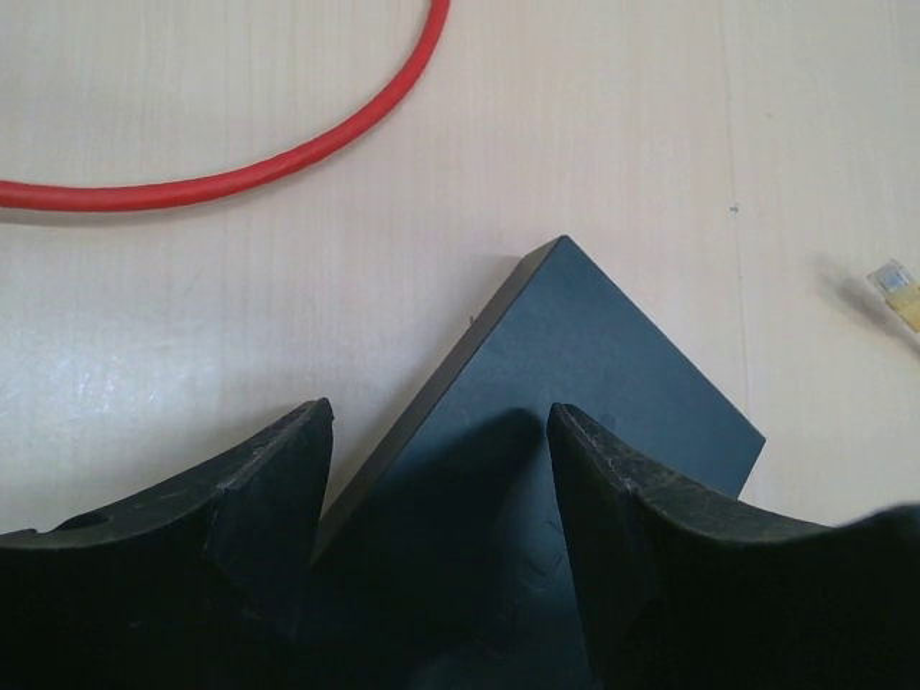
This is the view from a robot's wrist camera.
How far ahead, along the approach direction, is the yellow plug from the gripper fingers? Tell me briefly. About 98 millimetres, forward only.
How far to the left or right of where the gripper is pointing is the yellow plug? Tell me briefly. About 202 millimetres right, I think.
